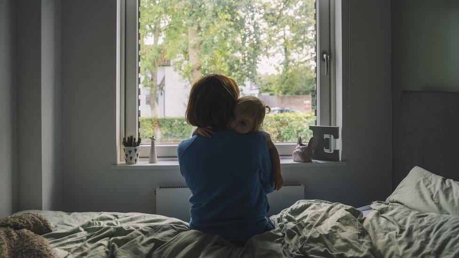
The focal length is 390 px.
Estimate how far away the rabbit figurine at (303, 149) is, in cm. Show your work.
Opposite edges: (300, 136), (300, 162)
Actual size ≈ 17.1 cm
Size in pixels = 162 - 136 = 26 px
Distance from the camera = focal length × actual size / size in pixels = 390 × 17.1 / 26 = 256.5 cm
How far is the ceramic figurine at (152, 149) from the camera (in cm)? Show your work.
Opposite edges: (153, 135), (152, 163)
Actual size ≈ 18.0 cm
Size in pixels = √((153 - 152)² + (163 - 135)²) = 28 px
Distance from the camera = focal length × actual size / size in pixels = 390 × 18.0 / 28 = 250.7 cm
